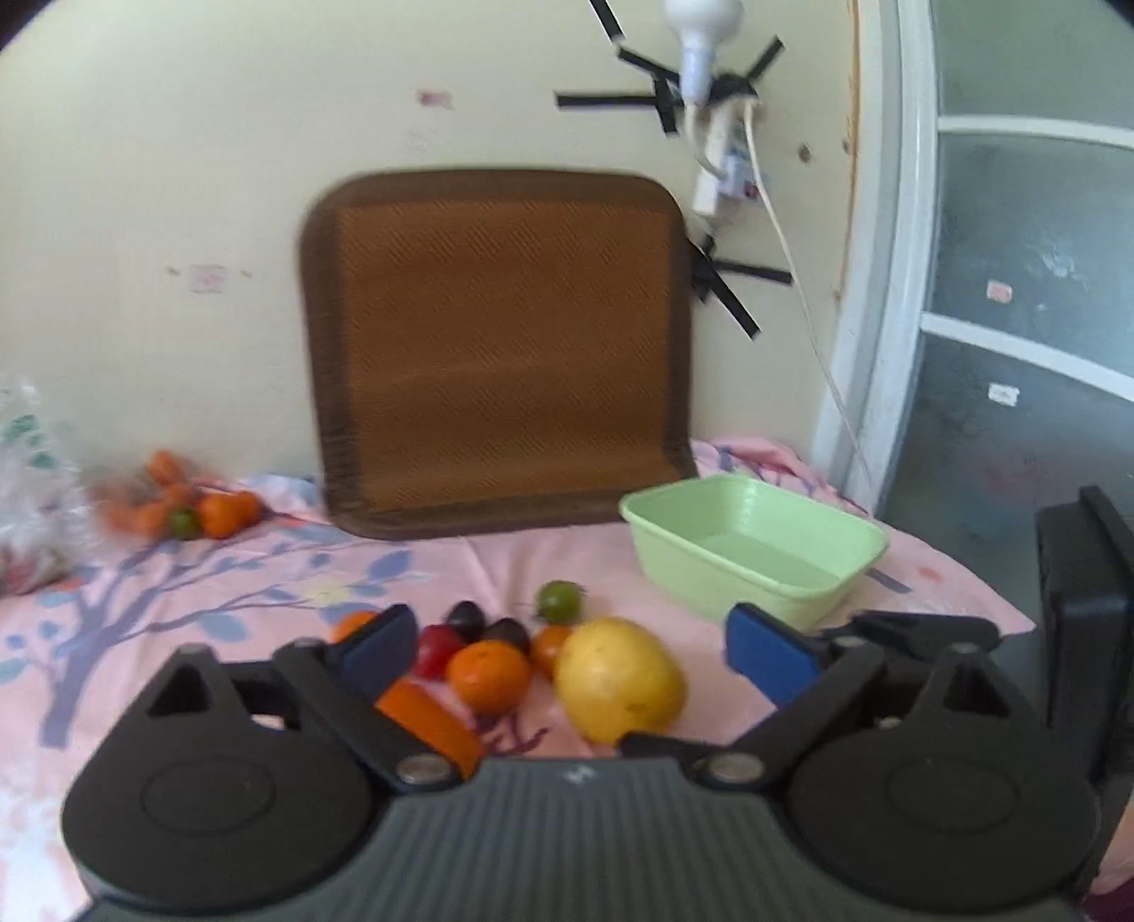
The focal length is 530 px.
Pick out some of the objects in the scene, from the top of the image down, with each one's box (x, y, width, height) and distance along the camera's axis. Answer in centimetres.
brown woven board: [301, 170, 394, 370]; 48.1 cm
orange carrot: [145, 450, 41, 37]; 37.3 cm
light green plastic basin: [620, 474, 268, 156]; 45.7 cm
orange carrot: [162, 482, 35, 27]; 37.2 cm
orange carrot: [134, 501, 36, 42]; 33.6 cm
green lime: [169, 508, 33, 33]; 35.1 cm
green lime: [536, 580, 48, 45]; 31.8 cm
yellow round fruit: [555, 618, 132, 127]; 21.2 cm
red fruit: [412, 625, 53, 56]; 25.6 cm

